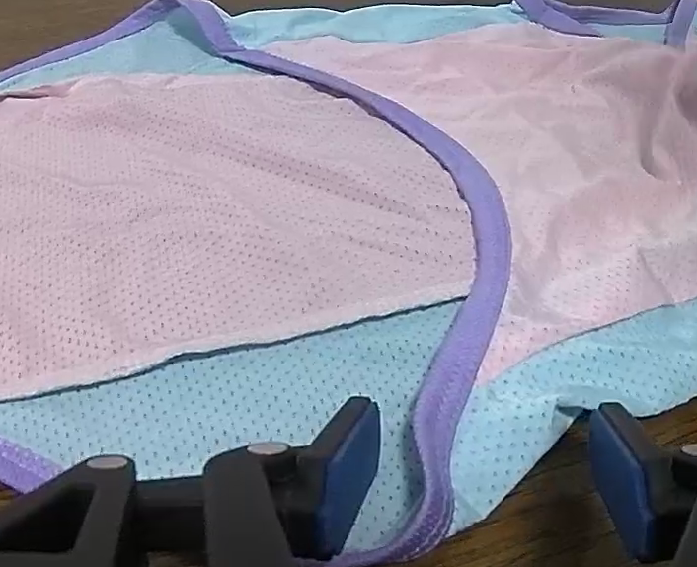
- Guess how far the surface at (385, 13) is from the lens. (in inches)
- approx. 14.0 in
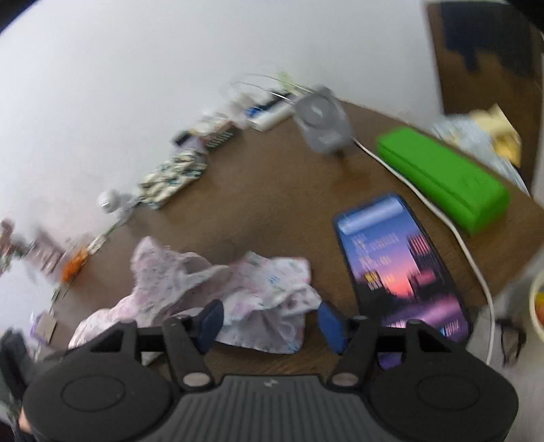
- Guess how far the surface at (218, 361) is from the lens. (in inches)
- approx. 9.1 in
